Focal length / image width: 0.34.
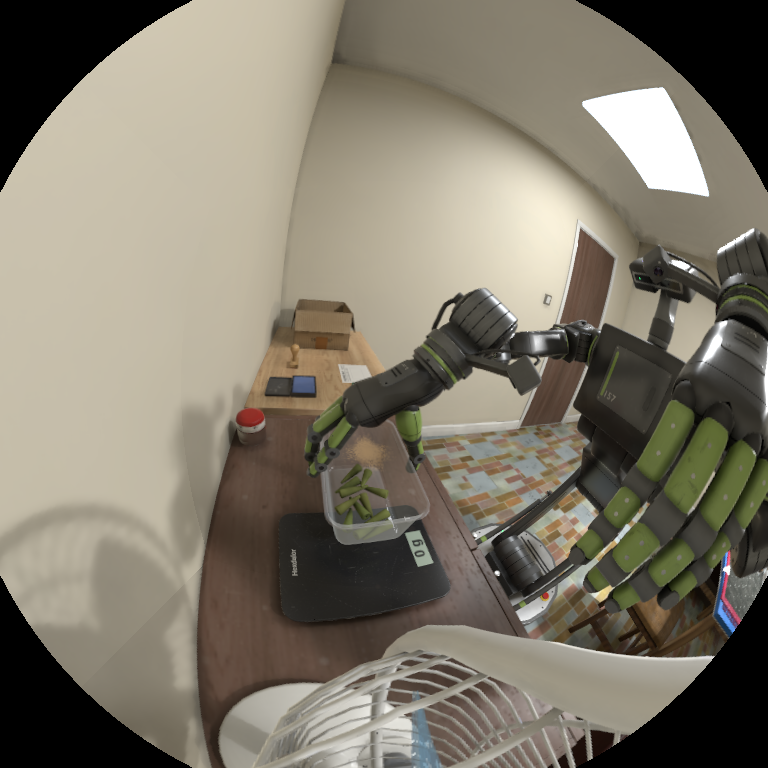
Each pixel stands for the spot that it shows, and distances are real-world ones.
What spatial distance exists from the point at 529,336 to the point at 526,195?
157.4 centimetres

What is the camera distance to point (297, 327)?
95.6 centimetres

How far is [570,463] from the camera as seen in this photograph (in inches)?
72.77

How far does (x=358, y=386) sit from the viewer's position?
0.28m

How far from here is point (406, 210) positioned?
1205 mm

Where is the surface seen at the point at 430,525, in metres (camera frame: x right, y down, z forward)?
(0.077, 0.234, 0.379)

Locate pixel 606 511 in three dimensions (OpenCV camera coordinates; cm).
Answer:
(10.0, 5.7, 7.5)

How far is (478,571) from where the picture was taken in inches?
11.85

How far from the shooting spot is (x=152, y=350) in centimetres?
17.9

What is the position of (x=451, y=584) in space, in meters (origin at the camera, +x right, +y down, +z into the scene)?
(0.096, 0.285, 0.281)

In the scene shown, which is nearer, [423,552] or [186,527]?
[186,527]

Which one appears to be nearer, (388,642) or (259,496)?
(388,642)

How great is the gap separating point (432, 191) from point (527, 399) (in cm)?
190.7

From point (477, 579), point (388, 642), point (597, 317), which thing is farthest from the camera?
point (597, 317)

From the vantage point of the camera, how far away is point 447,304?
0.28 meters

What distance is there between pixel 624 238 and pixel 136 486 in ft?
11.91

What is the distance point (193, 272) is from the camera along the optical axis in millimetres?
245

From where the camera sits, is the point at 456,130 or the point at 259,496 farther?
the point at 456,130

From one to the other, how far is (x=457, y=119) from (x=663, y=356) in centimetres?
170.7

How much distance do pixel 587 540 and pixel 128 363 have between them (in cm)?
32.6

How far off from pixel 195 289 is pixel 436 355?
0.32 meters

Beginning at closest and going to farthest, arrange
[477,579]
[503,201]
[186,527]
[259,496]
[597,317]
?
[186,527]
[477,579]
[259,496]
[503,201]
[597,317]

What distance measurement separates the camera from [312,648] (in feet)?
0.58
